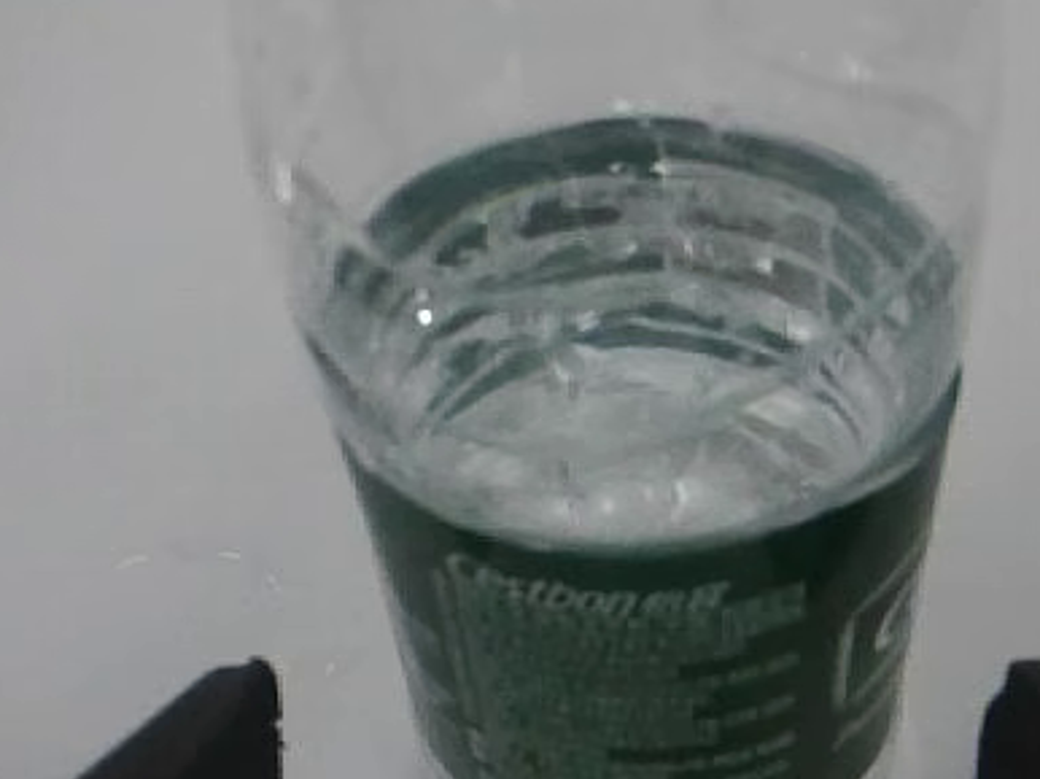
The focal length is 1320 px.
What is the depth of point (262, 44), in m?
0.31
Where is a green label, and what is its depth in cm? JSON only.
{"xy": [642, 710], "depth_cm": 11.7}
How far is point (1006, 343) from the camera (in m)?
0.23
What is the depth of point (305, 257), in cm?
25.6
